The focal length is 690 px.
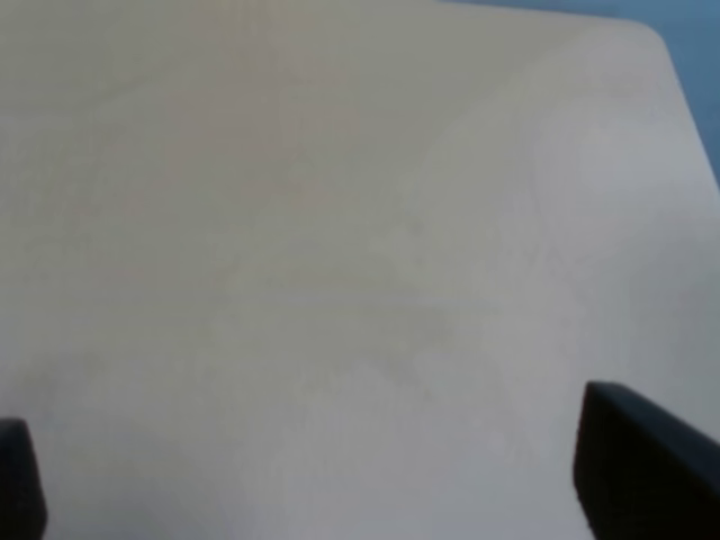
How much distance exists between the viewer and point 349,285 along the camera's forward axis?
348mm

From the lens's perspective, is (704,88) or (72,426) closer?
(72,426)

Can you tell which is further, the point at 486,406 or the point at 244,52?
the point at 244,52

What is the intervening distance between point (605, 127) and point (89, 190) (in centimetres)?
30.1

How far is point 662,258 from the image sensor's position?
36.8cm

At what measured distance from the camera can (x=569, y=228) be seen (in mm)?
375

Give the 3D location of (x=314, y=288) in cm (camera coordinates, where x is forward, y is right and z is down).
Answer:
(34.6, -2.6, 0.2)

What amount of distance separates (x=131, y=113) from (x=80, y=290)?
12.5cm

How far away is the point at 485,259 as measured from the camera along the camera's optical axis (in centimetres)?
36.1

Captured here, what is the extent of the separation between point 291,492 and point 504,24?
344mm

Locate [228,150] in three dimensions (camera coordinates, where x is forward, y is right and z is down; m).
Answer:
(0.396, -0.079, -0.077)

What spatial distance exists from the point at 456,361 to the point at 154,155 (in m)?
0.205

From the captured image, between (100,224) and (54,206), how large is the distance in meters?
0.028

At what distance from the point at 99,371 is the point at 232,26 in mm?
256

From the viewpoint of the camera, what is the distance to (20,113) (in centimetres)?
40.4

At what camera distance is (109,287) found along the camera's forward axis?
34.0 cm

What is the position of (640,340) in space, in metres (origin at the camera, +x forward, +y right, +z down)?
(0.339, 0.133, 0.027)

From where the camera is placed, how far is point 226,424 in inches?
11.97

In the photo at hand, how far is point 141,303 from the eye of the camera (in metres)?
0.336

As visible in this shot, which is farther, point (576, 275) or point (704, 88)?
point (704, 88)

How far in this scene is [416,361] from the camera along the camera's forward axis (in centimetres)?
32.6
